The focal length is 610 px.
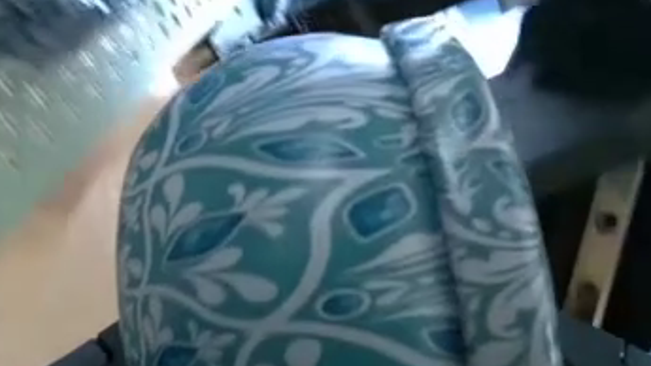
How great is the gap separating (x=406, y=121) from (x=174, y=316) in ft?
0.10

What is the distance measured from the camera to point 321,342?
0.06 m

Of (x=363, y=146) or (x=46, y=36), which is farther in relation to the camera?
(x=46, y=36)

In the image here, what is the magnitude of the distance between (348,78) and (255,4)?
0.64 metres

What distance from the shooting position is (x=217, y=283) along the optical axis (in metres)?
0.06

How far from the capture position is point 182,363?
0.200 feet

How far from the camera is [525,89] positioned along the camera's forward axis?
148 millimetres

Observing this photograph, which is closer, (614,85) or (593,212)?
(614,85)

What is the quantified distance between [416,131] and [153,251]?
3.1cm

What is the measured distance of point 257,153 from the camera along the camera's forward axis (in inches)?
2.54

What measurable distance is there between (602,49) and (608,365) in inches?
4.14

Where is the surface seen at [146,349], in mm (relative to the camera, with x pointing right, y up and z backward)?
(-19, -18, -63)

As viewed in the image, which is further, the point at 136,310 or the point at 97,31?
the point at 97,31

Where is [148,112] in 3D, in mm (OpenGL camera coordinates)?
(-136, 54, -458)

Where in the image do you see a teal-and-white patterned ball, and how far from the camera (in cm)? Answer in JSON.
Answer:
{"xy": [314, 234], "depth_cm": 6.0}

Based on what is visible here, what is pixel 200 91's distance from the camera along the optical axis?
0.07 meters

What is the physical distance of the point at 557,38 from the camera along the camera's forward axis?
0.16 metres

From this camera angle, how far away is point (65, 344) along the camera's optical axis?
0.30 meters
